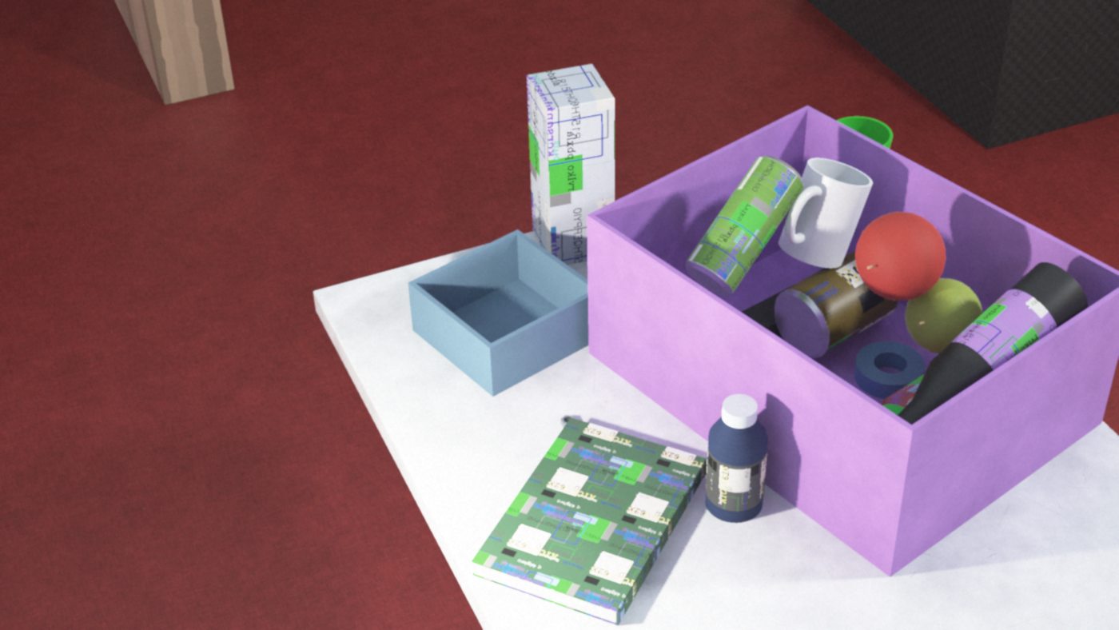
- depth at the mug at (825, 213): 1.6 m
- the bottle at (999, 336) depth estimate: 1.4 m
- distance from camera to the bin at (500, 307): 1.7 m
- range offset point (424, 534) behind point (670, 269): 1.0 m
- camera range to point (1099, 232): 3.0 m
- point-to-point distance the bin at (500, 307)–the mug at (825, 213): 0.4 m
- point (660, 504) depth from viewpoint: 1.5 m
- camera range to point (665, 520): 1.4 m
